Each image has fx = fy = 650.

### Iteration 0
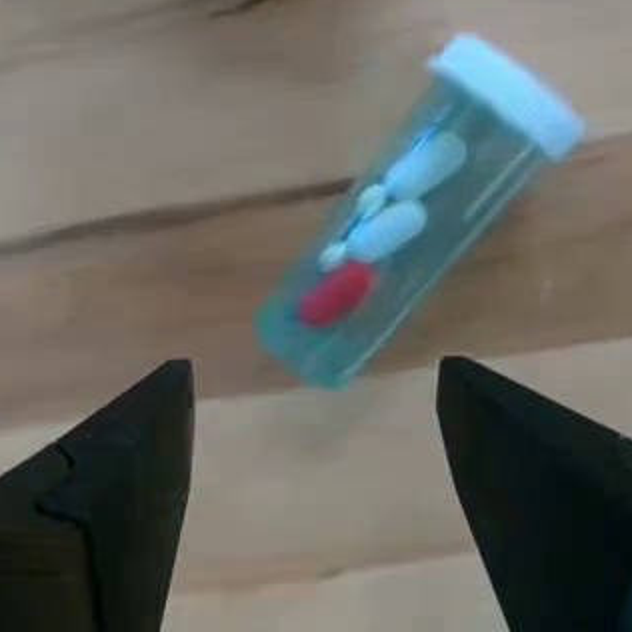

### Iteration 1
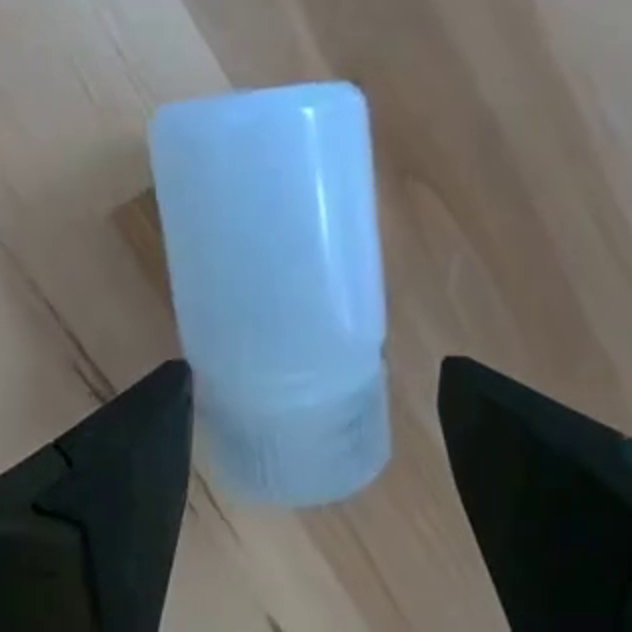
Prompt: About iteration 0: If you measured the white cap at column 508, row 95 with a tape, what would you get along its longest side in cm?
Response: about 3.0 cm

